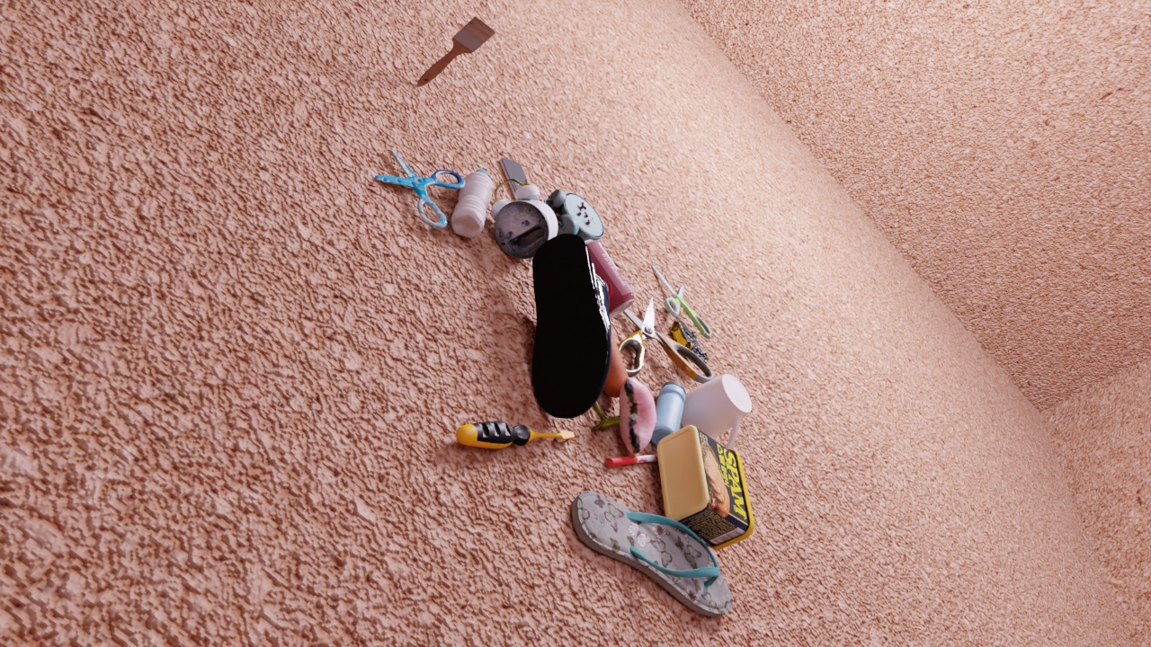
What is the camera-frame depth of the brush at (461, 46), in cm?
122.1
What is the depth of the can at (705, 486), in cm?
110.7
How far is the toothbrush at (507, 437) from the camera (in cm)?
94.7
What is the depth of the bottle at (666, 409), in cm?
120.0
